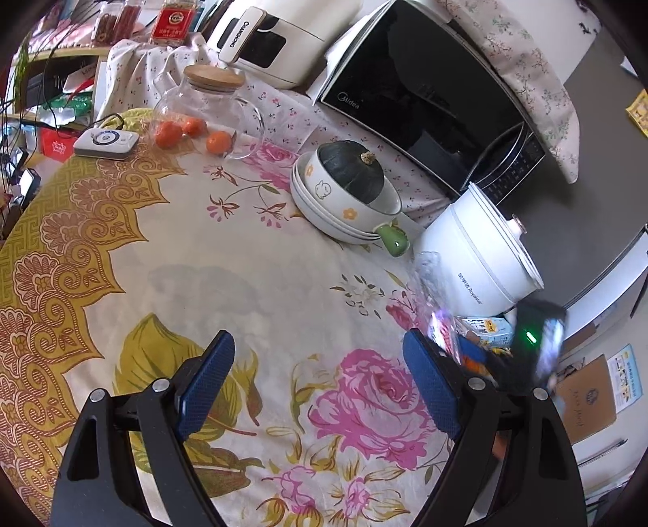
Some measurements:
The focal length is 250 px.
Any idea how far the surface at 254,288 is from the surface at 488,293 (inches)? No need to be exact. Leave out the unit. 13
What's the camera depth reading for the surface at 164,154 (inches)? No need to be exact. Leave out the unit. 11
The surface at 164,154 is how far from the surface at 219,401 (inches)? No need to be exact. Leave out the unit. 12
